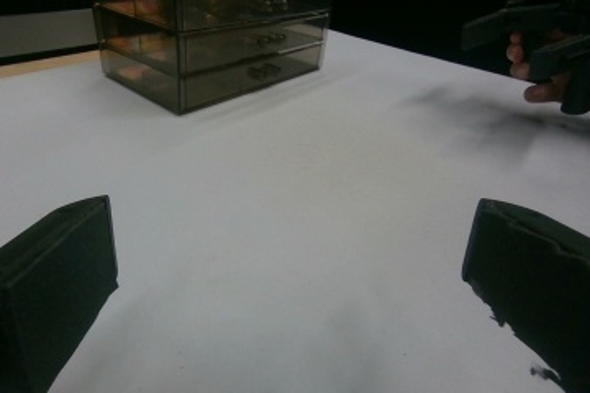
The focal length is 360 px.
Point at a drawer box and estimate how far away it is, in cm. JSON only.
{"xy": [182, 53], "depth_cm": 29.3}
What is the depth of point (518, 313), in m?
0.071
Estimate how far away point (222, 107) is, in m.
0.347
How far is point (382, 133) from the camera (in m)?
0.336
